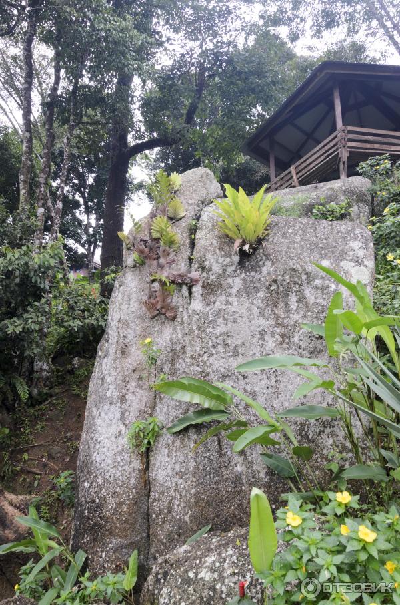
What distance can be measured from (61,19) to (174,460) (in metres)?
7.22

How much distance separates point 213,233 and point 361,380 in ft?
6.48

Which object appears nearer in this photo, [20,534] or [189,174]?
[20,534]

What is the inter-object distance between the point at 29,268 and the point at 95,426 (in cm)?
223

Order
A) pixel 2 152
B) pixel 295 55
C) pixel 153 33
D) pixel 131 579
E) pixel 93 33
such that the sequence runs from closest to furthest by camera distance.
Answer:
pixel 131 579, pixel 93 33, pixel 153 33, pixel 2 152, pixel 295 55

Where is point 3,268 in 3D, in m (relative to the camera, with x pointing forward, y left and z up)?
(4.13, 2.26, 0.39)

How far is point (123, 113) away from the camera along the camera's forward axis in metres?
7.89

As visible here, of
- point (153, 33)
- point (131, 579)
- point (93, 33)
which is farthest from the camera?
point (153, 33)

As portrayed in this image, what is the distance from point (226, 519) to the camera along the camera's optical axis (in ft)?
7.88

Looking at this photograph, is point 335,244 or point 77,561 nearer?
point 77,561

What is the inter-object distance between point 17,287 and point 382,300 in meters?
4.02

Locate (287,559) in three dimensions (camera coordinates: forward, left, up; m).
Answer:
(1.46, -0.36, -1.04)

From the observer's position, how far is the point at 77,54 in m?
6.37

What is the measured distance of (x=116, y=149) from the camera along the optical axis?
29.3 feet

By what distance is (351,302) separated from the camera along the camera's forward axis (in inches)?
113

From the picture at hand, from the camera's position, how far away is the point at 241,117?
9.08 metres

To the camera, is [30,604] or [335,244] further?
[335,244]

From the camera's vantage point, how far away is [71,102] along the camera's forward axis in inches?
252

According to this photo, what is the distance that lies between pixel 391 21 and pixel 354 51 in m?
2.25

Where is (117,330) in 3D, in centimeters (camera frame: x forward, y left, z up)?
(341, 78, -26)

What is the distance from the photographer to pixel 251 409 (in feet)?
8.73

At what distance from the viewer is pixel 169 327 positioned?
325 cm

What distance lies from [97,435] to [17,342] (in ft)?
6.69
